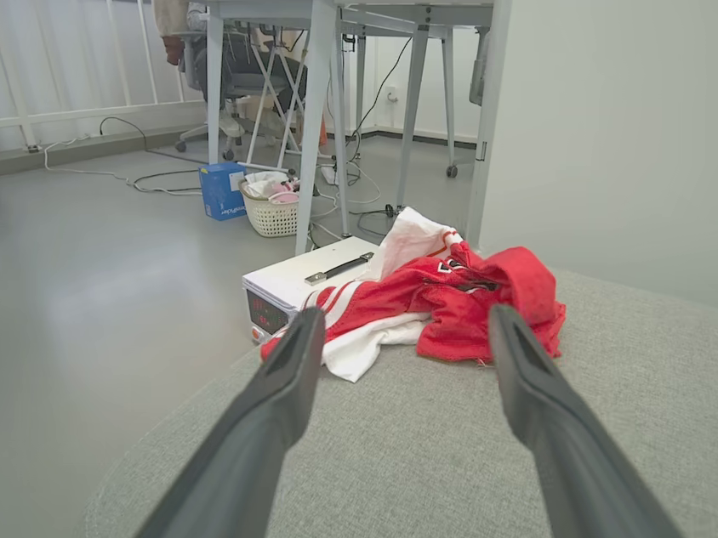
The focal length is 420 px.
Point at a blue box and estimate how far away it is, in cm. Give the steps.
Pixel: (221, 175)
Edges: (221, 163), (222, 219)
Span in the image = sqrt((222 - 221)^2 + (219 - 163)^2) = 56 px
True span: about 21.0 cm
Depth = focal length * true span / span in the image = 420 * 21.0 / 56 = 157.5 cm
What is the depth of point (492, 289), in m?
0.332
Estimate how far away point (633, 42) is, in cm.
56.0
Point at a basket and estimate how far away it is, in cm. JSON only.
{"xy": [274, 218], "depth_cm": 143.1}
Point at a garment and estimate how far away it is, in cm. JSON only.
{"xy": [425, 307], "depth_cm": 36.3}
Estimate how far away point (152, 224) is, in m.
1.606
